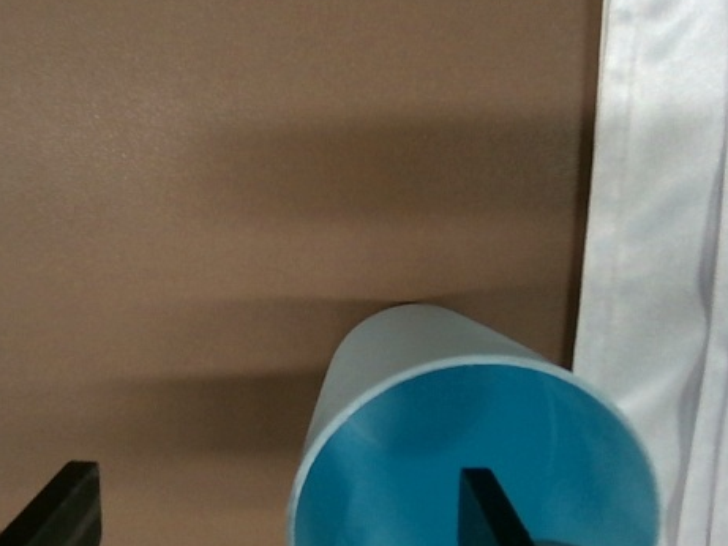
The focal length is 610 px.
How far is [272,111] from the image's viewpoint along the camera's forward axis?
7.33 inches

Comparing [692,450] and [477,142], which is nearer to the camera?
[477,142]

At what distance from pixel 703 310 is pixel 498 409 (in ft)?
0.24

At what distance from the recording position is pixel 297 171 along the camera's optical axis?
0.19 metres

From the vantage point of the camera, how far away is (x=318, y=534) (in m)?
0.15

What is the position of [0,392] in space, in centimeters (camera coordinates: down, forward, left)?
(4.0, 19.5, 12.1)

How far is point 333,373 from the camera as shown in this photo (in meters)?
0.17

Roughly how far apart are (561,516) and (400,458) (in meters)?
0.06

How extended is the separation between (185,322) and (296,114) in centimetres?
7.6

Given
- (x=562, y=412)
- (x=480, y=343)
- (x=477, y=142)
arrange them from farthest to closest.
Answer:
(x=477, y=142) > (x=562, y=412) > (x=480, y=343)

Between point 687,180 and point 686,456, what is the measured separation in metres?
0.09

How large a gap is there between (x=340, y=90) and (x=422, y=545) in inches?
5.32

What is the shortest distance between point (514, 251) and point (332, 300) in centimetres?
6.0

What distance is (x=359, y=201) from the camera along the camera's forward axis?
0.635 ft

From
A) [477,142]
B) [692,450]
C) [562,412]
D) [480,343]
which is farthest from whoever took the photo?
[692,450]

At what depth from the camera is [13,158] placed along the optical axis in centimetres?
18.2

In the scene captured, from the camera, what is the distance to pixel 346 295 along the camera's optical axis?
0.20 metres

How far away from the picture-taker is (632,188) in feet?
0.65

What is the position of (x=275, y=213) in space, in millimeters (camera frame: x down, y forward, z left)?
(-19, 192, 28)

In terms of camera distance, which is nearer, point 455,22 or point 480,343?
point 480,343

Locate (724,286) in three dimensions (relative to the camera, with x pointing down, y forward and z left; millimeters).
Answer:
(4, 206, -116)

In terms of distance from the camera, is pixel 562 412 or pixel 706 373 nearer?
pixel 562 412

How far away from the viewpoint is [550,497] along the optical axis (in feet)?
0.55
